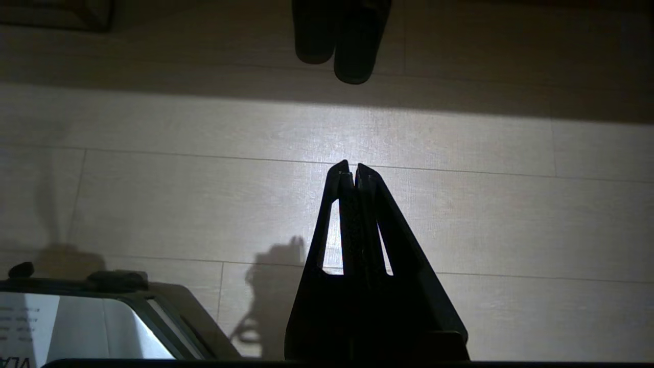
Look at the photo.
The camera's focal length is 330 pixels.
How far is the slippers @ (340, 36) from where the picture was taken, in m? I'd say 0.669 m.
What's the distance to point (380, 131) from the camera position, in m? Around 0.654 m.
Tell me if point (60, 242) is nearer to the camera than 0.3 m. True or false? false
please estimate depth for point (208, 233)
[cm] I'd estimate 60.9 cm.
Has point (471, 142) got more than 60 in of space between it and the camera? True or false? false
